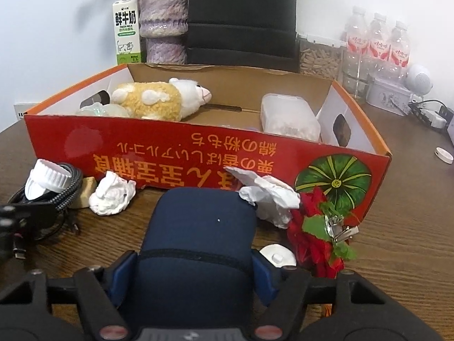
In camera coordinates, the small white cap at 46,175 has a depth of 19.9 cm.
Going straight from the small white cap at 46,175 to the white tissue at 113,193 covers 6.2 cm.
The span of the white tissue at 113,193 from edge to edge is 3.0 cm.
